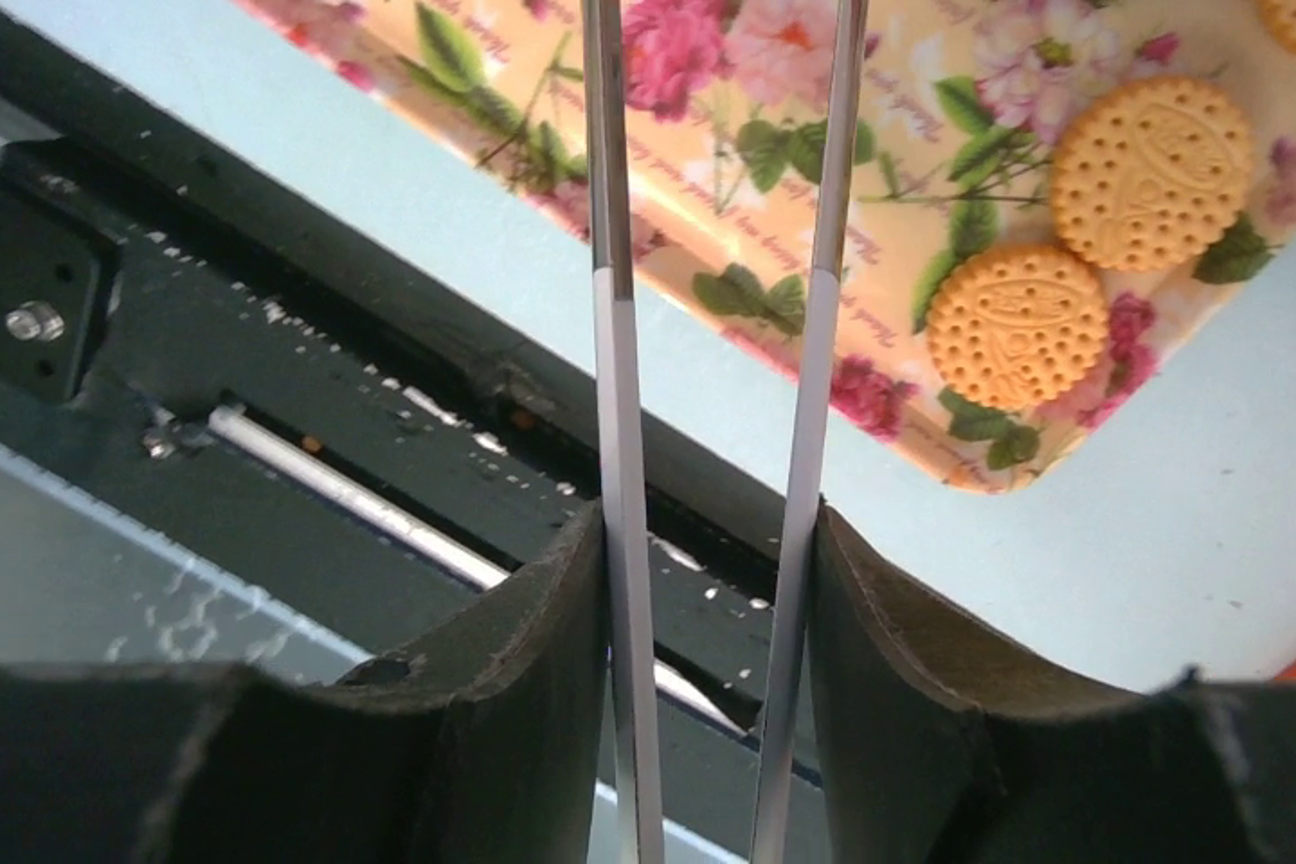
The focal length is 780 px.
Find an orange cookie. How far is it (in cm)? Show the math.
Location: (1154, 152)
Edge pixels: (1052, 174), (1250, 174)
Apparent size = 1250 - 1052 = 198 px
Physical size ≈ 4.7 cm
Distance from the camera = focal length * physical size / apparent size = 780 * 4.7 / 198 = 18.5 cm
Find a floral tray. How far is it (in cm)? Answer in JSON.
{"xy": [985, 67], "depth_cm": 19.6}
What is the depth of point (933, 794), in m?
0.059
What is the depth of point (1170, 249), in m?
0.199
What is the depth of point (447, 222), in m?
0.237
